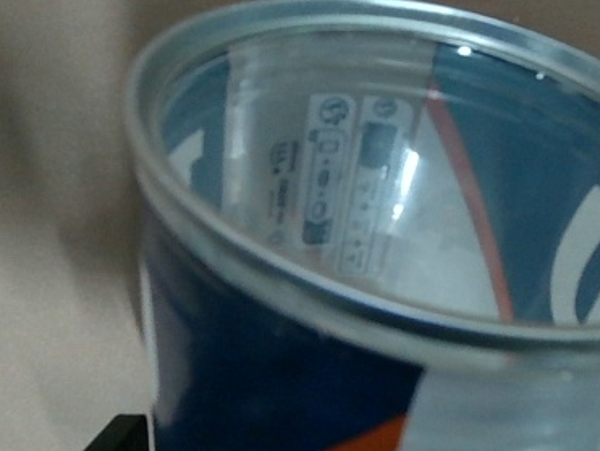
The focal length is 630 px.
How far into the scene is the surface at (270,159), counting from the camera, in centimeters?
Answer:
12.2 cm
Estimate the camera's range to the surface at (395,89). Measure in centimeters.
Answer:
11.4 cm
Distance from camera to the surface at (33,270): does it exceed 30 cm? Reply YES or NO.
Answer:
NO
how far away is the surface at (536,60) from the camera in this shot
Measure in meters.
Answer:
0.108 m
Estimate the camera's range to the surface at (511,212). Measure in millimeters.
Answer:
124 mm
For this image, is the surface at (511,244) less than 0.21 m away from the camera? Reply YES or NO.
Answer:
YES
